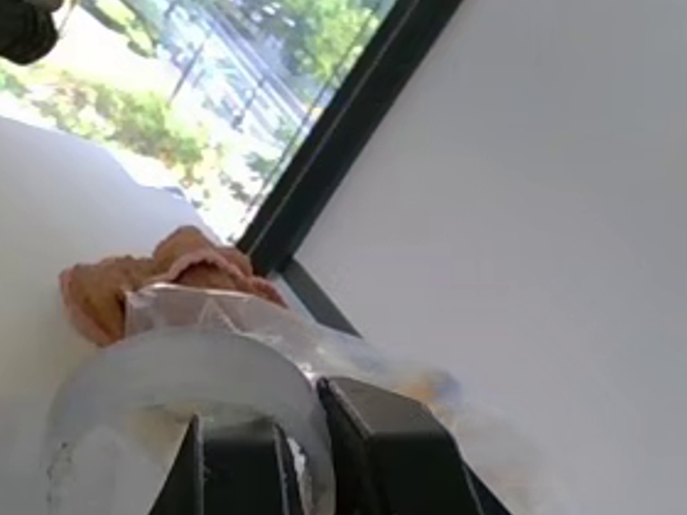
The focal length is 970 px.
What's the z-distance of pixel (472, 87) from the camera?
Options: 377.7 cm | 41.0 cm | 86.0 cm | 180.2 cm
86.0 cm

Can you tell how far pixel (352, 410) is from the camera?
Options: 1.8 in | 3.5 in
3.5 in

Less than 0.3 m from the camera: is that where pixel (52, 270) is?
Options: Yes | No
No

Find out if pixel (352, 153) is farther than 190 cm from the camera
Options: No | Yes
No

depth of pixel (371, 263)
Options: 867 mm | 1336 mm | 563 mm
867 mm

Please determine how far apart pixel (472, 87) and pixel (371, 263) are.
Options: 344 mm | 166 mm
166 mm

